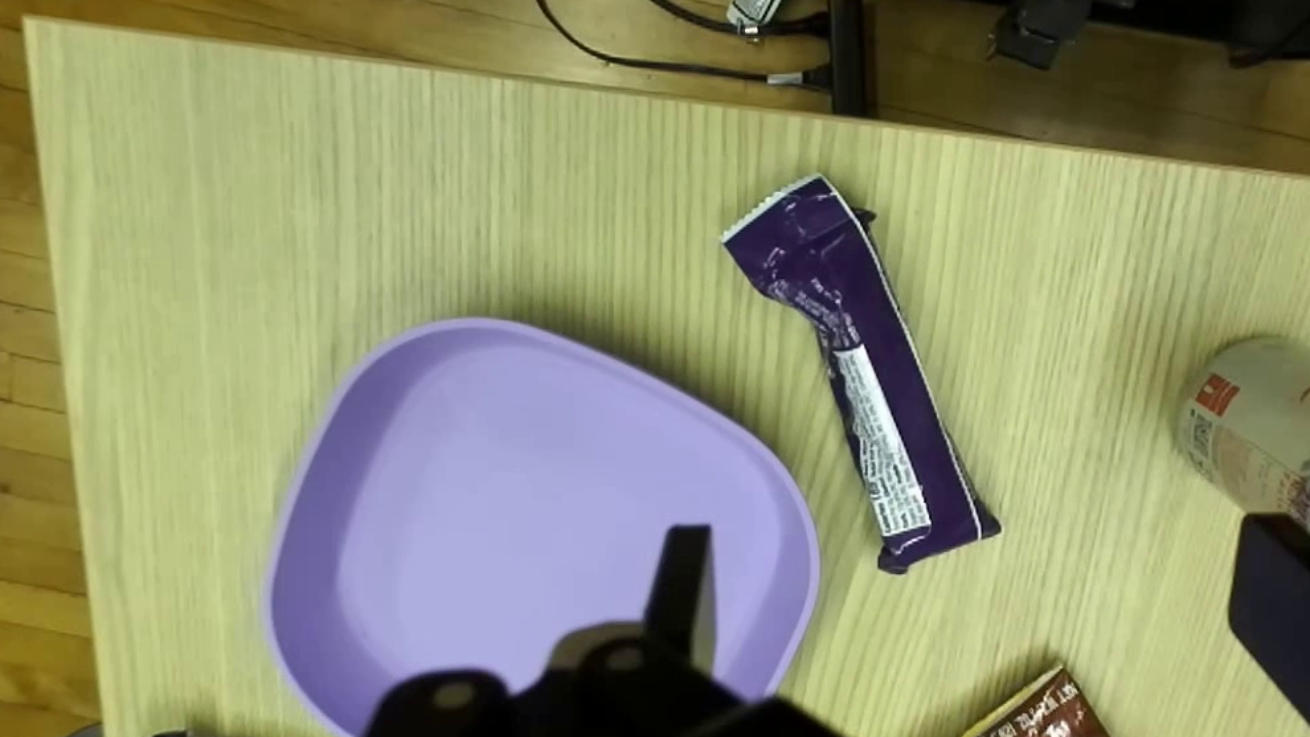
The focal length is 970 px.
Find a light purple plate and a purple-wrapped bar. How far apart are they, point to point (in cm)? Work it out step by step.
Light purple plate: pixel (511, 462), depth ≈ 36.1 cm
Purple-wrapped bar: pixel (799, 244), depth ≈ 31.7 cm
Offset across the image ≈ 13.0 cm
Depth offset = 36.1 - 31.7 = 4.4 cm
Total distance = sqrt(offset across the image^2 + depth offset^2) = sqrt(13.0^2 + 4.4^2) = 13.7 cm
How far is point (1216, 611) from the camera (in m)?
0.378
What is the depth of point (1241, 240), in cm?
33.4
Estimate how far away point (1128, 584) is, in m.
0.375
